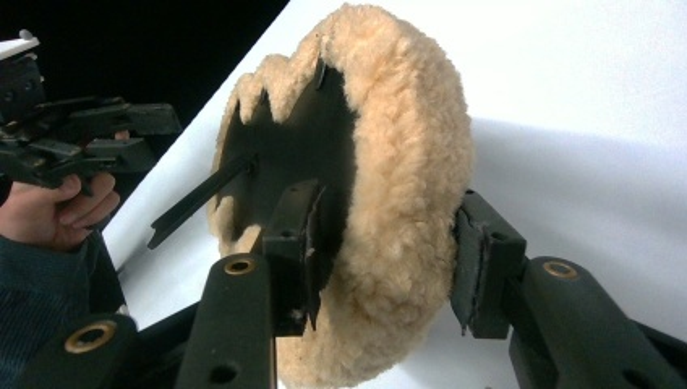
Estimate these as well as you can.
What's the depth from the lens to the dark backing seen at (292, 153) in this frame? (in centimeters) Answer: 16.9 centimeters
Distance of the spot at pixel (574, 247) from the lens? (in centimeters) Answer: 14.9 centimeters
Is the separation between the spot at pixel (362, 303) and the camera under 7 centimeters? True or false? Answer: false
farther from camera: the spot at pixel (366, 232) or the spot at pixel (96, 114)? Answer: the spot at pixel (96, 114)
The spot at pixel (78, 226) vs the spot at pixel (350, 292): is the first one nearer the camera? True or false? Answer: false
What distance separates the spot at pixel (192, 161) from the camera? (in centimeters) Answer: 45.1 centimeters
